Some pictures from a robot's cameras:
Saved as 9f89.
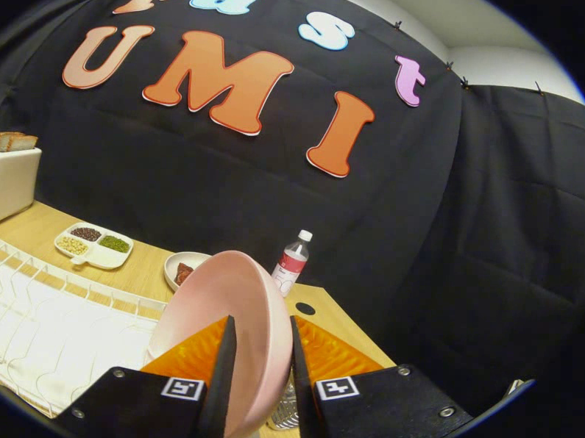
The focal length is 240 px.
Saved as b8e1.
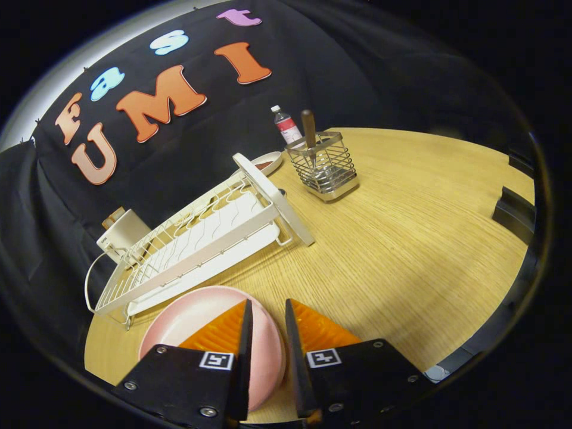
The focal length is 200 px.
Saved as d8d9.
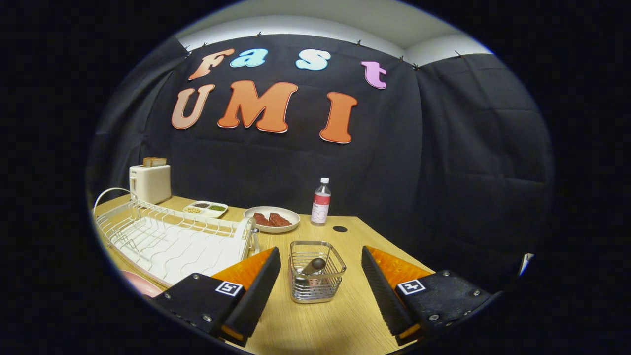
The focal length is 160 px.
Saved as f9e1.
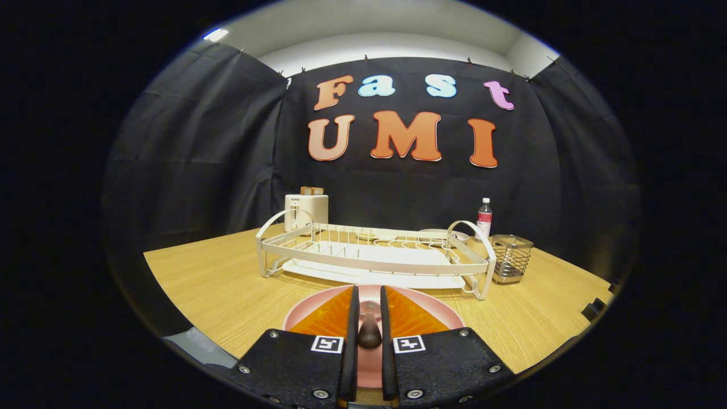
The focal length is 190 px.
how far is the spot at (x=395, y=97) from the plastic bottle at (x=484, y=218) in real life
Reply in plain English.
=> ~83.9cm
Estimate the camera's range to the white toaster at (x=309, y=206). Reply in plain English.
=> Estimated at 61.4cm.
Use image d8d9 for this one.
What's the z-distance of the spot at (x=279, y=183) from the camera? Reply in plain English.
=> Depth: 70.2cm.
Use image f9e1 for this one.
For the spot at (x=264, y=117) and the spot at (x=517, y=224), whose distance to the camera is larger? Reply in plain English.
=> The more distant is the spot at (x=264, y=117).
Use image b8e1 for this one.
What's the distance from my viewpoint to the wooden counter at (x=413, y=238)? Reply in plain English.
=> Close to 18.5cm.
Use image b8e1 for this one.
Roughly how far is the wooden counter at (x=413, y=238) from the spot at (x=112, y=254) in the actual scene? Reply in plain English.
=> approx 73.3cm
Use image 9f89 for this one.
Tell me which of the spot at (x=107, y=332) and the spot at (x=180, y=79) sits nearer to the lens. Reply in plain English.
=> The spot at (x=107, y=332), I think.
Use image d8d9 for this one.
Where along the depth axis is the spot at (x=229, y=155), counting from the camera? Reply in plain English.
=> The camera is 64.4cm from the spot at (x=229, y=155).
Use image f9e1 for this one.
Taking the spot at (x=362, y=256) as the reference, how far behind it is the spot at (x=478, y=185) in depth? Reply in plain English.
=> 33.0cm behind.
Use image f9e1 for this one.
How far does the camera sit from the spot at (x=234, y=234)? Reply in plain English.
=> Its depth is about 58.0cm.
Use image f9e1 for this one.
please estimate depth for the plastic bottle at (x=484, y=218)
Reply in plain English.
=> About 62.7cm.
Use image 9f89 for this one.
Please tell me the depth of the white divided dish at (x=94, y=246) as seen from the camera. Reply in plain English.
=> About 36.6cm from the camera.
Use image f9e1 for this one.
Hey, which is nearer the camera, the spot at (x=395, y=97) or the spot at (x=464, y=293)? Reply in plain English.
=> The spot at (x=464, y=293), it seems.
